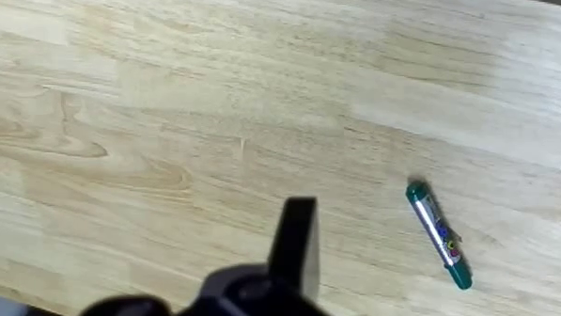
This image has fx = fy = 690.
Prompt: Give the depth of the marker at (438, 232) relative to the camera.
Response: The estimated depth of the marker at (438, 232) from the camera is 0.618 metres.

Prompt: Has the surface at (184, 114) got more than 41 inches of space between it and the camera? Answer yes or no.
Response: No.

